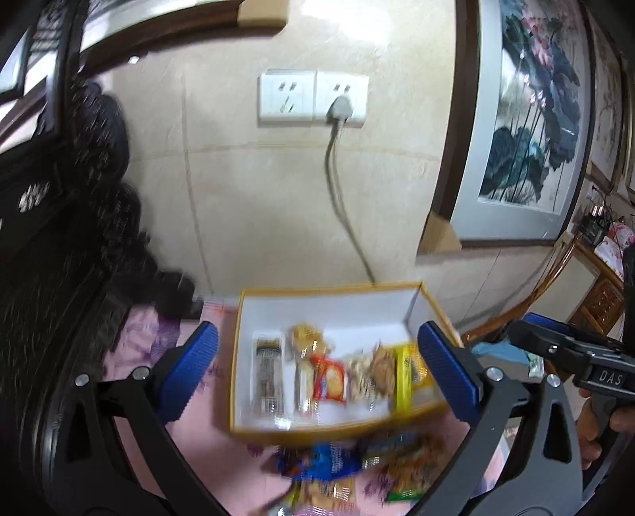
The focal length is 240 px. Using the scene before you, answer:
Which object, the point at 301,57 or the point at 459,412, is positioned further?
the point at 301,57

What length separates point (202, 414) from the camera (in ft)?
0.97

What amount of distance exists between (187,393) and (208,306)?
0.47 m

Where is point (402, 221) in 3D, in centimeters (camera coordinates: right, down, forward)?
(17.8, -6.6, 48.5)

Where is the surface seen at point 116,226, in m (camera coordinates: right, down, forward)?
(-0.344, -0.046, 0.312)

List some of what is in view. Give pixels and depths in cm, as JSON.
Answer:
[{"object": "yellow bar packet", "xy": [405, 377], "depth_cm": 33.5}, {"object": "yellow-rimmed white box", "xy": [330, 296], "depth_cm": 40.8}, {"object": "wall socket", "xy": [313, 98], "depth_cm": 32.8}, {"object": "red biscuit packet", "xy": [330, 377], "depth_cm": 35.0}]

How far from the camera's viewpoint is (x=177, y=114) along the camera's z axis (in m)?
0.31

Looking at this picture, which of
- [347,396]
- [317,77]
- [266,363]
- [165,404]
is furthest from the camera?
[266,363]

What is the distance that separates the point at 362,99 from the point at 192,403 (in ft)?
1.87

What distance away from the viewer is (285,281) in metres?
0.53

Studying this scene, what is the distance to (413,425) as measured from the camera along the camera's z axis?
29.0 centimetres

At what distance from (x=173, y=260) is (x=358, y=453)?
0.50 m

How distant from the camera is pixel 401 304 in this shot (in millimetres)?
446

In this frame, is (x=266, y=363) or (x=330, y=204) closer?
(x=266, y=363)

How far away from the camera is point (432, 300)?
38.4 cm

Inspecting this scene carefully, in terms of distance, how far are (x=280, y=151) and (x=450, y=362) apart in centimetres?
38.2

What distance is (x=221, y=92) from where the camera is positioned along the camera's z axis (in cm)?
30.3

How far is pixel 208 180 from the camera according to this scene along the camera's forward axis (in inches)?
15.13
